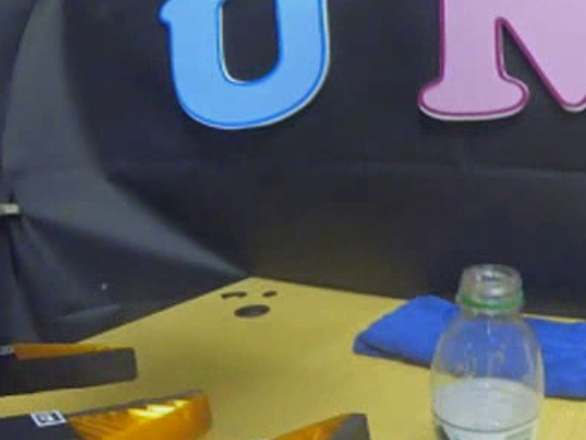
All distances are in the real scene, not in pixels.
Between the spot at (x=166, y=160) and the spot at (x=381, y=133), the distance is 411 mm.
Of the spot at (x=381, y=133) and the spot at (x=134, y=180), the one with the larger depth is the spot at (x=134, y=180).
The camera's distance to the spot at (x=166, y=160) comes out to 786 mm.
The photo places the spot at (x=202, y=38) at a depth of 684 mm.
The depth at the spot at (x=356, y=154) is 608 mm.
